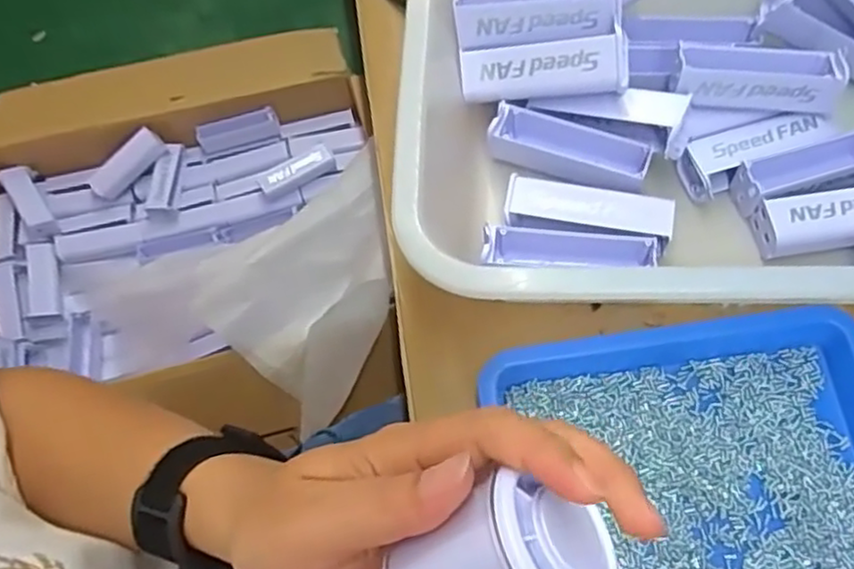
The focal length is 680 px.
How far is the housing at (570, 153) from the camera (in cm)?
43.0
